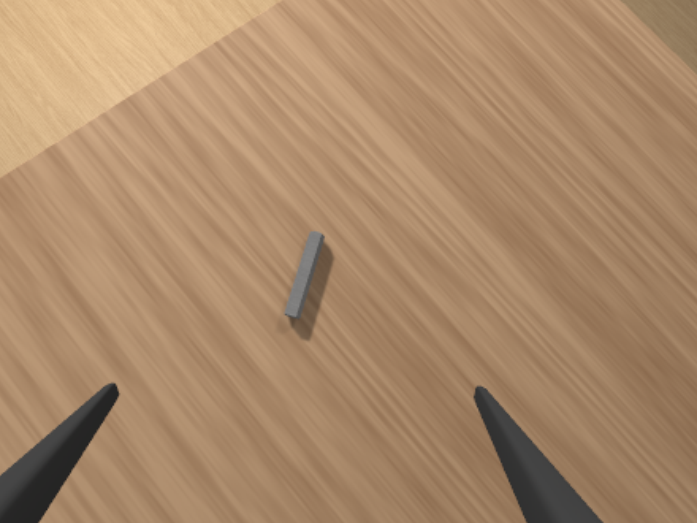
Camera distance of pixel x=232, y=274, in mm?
approximately 201 mm
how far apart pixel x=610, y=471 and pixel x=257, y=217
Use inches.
approximately 9.7 in
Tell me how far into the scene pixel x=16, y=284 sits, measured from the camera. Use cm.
approximately 18.2 cm
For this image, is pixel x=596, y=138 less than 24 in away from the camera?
yes
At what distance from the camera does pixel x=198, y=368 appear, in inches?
approximately 7.4 in
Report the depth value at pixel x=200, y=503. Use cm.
approximately 17.3 cm
